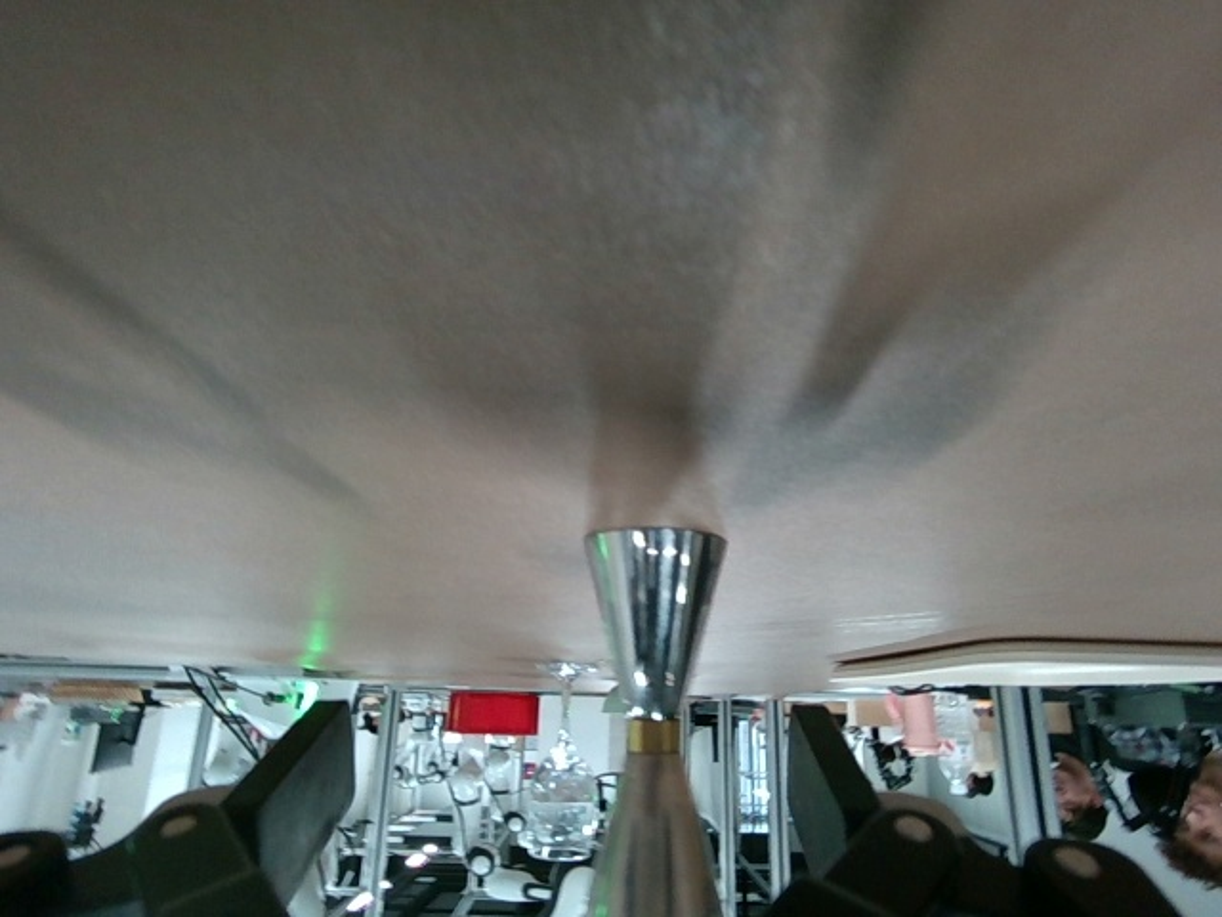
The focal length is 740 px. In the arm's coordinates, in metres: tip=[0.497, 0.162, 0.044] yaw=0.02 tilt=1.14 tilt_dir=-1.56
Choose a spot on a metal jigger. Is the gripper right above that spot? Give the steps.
Metal jigger: pixel (655, 574)
Going straight down, the gripper lands at: (575, 516)
Offset right in the picture ≈ 0.020 m
Offset up in the picture ≈ -0.015 m
Picture right, in the arm's axes = (cos(yaw), sin(yaw)) = (cos(0.02), sin(0.02)) = (1.000, 0.020)
Picture up, in the arm's axes = (-sin(yaw), cos(yaw)) = (-0.020, 1.000)
Move = offset right × picture right + offset up × picture up = 0.020 × (1.000, 0.020) + (-0.015) × (-0.020, 1.000) = (0.020, -0.015) m
New position = tip + move = (0.497, 0.162) + (0.020, -0.015) = (0.517, 0.147) m
Distance to move = √(0.020² + (-0.015)²) = 0.025 m
Lined up (within 0.02 m)? 0.025 ≥ 0.02, so no
